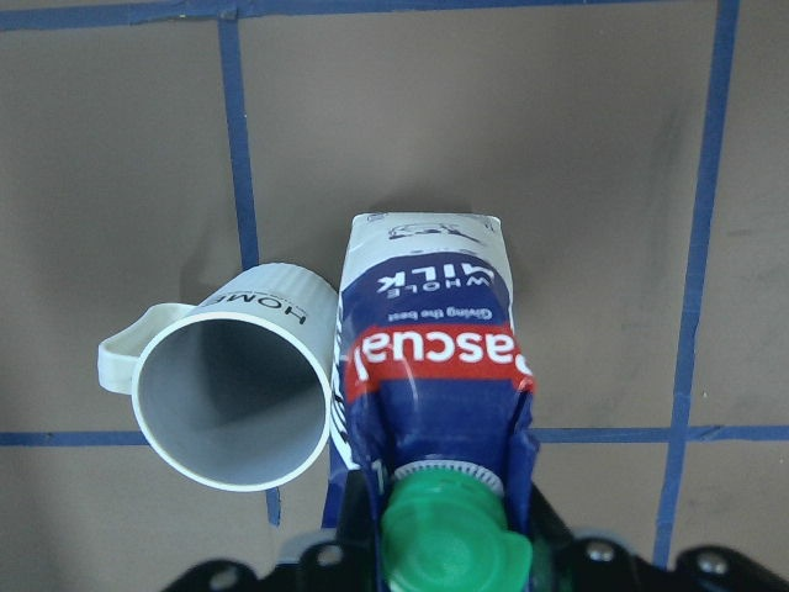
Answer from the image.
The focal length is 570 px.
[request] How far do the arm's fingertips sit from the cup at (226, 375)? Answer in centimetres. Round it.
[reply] 19 centimetres.
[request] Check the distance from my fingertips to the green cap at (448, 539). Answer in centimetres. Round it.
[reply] 3 centimetres.
